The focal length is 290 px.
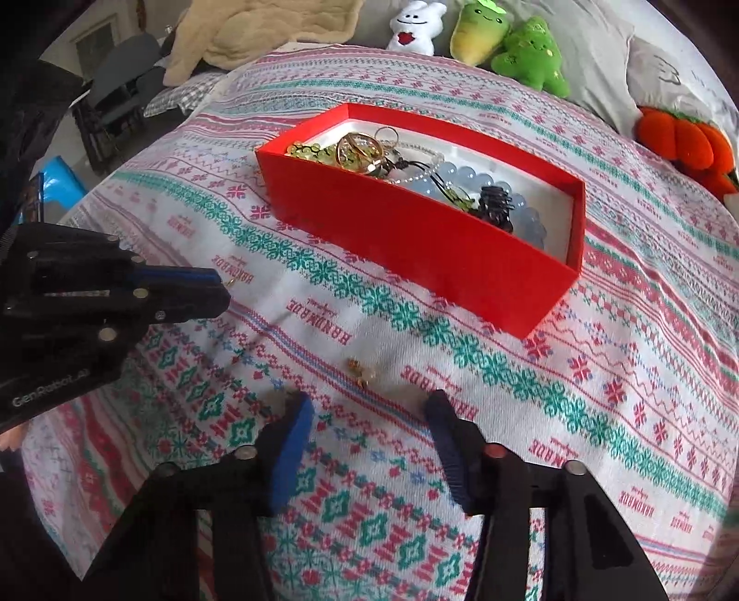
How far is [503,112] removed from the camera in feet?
0.77

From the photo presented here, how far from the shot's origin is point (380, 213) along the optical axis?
12.4 cm

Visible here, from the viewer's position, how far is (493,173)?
0.14 m

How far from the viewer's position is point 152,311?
0.292ft

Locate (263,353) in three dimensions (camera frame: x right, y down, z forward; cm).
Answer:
(-5.1, 1.4, 13.0)

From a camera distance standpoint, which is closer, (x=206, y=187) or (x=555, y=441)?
(x=555, y=441)

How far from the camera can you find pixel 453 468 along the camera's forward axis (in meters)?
0.08

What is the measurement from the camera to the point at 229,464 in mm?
68

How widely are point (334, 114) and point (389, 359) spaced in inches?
6.88

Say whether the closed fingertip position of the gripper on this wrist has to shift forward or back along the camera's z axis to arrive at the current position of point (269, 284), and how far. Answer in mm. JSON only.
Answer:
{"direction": "forward", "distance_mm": 19}

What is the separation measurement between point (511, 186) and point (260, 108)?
0.34 m

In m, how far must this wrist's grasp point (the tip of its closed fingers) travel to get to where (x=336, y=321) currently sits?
0.04

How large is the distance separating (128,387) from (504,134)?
1.244 ft

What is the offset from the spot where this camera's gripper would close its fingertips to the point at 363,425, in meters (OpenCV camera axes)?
(-0.004, 0.006, -0.015)

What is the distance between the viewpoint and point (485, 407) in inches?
4.49

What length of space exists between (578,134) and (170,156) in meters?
0.48

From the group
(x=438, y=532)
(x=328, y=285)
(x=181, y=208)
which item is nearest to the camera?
(x=438, y=532)

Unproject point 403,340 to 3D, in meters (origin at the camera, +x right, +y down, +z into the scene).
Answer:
(0.015, 0.007, 0.132)

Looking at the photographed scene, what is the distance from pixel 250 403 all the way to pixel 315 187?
0.11 m

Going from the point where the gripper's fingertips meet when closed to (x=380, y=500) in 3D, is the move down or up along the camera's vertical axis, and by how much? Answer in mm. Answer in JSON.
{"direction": "down", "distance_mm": 33}

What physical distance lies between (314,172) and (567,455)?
183 millimetres

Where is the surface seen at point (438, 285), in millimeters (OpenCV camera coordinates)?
(34, -20, 140)

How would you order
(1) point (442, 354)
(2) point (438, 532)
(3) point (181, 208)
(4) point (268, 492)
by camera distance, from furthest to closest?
(3) point (181, 208), (1) point (442, 354), (2) point (438, 532), (4) point (268, 492)

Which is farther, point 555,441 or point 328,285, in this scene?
point 328,285

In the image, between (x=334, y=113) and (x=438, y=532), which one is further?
(x=334, y=113)

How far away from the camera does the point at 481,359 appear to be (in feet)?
0.41

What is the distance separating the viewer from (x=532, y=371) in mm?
121
